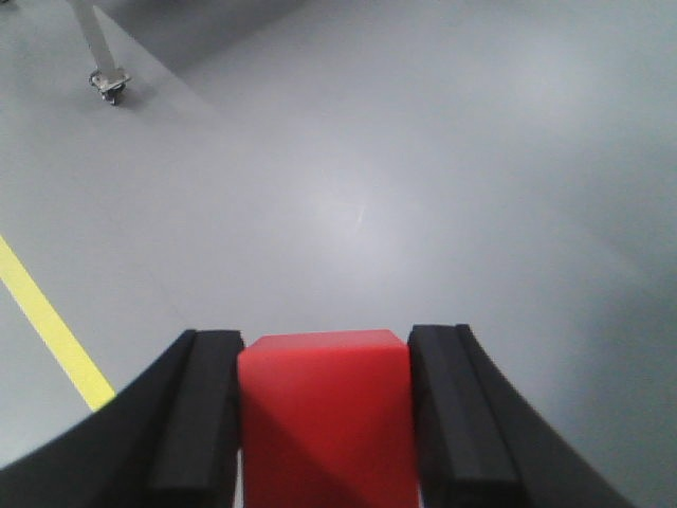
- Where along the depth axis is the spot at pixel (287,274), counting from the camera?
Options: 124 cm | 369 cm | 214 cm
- 124 cm
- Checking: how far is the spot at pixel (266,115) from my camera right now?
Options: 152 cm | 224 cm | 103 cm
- 152 cm
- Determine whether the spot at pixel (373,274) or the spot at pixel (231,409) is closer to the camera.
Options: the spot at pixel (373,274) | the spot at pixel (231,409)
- the spot at pixel (231,409)
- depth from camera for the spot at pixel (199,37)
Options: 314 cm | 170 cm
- 170 cm
